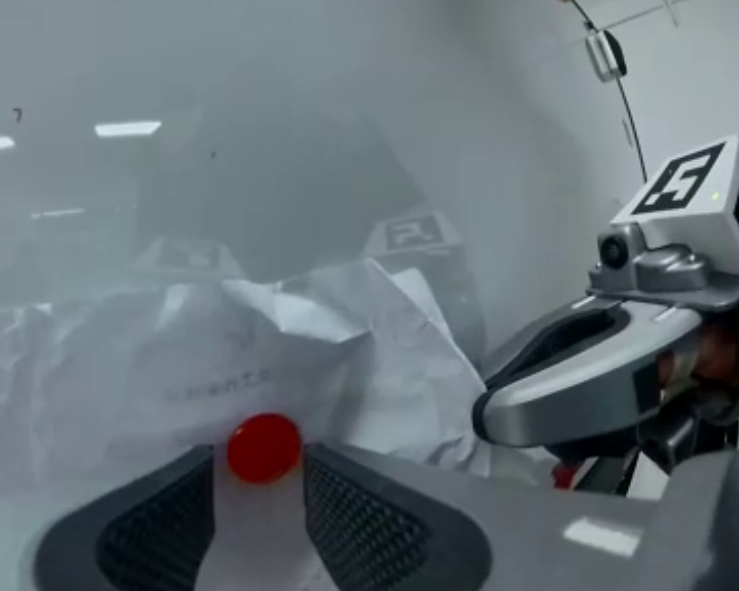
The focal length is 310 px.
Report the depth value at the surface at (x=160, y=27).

8.4 cm or so.

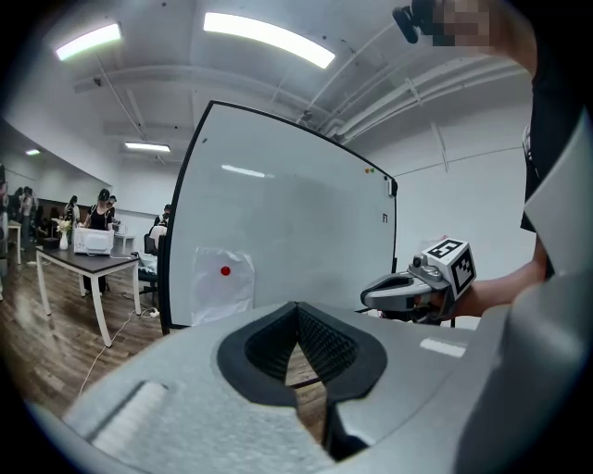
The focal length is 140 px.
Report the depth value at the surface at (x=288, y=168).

58.2 cm or so.

